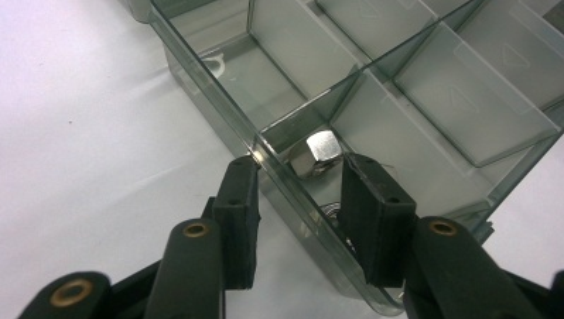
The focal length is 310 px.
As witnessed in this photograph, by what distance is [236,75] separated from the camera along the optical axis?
14.8 cm

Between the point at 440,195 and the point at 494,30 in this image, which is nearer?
the point at 440,195

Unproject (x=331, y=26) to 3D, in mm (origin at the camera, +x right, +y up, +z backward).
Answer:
(28, 75, -172)

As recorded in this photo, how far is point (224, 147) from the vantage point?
0.443 feet

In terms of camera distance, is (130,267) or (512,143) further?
(512,143)

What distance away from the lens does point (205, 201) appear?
0.124 m

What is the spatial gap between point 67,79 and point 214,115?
6.8 cm

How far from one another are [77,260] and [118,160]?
0.040m

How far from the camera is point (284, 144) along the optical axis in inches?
4.67

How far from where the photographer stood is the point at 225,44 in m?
0.153

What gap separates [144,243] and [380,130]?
101 millimetres

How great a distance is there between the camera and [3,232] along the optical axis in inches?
4.18

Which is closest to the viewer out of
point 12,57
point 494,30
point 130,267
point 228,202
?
point 228,202

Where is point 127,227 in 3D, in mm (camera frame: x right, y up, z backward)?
(-58, -26, -115)

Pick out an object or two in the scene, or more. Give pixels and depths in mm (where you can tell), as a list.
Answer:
- steel hex nut (320, 151): 107 mm
- box wall (211, 74)

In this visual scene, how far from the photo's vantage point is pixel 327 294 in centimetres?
12.0

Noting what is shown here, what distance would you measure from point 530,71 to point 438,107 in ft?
0.170

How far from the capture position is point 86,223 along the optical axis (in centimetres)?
11.3
